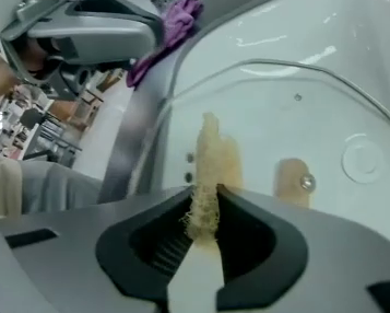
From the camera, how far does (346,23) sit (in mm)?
121

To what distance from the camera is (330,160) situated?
0.18 meters

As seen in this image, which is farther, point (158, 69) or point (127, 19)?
point (158, 69)

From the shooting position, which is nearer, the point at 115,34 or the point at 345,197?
the point at 115,34

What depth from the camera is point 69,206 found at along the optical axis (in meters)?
0.33

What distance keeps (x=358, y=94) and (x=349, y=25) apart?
101mm

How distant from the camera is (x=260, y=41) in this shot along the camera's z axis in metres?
0.19

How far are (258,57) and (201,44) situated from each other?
9.2cm

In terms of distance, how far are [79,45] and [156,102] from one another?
0.11 meters

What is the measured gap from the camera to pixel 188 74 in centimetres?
20.9

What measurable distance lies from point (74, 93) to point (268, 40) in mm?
264

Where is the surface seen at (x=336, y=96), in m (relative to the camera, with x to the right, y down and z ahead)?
(0.203, -0.073, 0.175)

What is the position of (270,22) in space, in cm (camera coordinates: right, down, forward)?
(11.1, -19.0, 17.2)

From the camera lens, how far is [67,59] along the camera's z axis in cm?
9.1

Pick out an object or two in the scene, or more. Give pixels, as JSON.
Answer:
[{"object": "glass pot lid", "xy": [329, 102]}]

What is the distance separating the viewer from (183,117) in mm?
182

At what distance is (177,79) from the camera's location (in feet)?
0.67

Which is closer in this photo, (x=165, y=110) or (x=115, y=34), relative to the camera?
(x=115, y=34)
